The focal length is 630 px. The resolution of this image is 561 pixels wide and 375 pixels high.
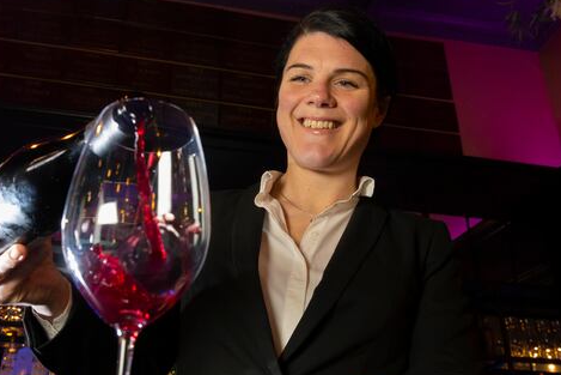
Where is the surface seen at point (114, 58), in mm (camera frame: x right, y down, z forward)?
(-946, -734, 3529)

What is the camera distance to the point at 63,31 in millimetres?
3520

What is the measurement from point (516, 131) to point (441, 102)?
1.65 feet

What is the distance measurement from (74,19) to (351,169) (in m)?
2.89

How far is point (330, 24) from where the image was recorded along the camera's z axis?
1181mm

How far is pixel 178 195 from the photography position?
55 cm

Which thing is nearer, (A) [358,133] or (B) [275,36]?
(A) [358,133]

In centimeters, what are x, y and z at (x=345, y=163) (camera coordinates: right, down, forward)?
(12, -4, 117)

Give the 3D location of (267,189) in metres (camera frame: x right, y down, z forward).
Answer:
(-0.03, 0.00, 1.19)

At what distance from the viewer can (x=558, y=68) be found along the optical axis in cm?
420

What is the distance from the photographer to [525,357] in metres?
3.91

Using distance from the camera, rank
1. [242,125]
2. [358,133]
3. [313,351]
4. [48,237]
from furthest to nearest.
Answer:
1. [242,125]
2. [358,133]
3. [313,351]
4. [48,237]

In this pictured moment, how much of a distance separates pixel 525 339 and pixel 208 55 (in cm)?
261

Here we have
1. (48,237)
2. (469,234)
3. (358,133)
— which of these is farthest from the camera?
(469,234)

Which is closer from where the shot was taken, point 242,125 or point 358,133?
point 358,133

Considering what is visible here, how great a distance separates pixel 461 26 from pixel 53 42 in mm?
2548

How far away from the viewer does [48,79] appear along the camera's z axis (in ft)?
11.0

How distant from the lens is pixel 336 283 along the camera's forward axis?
0.97 m

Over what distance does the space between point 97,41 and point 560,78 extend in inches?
114

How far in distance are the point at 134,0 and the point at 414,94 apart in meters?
1.81

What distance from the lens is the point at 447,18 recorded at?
4103 millimetres

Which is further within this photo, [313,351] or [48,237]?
[313,351]

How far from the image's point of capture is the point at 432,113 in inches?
157
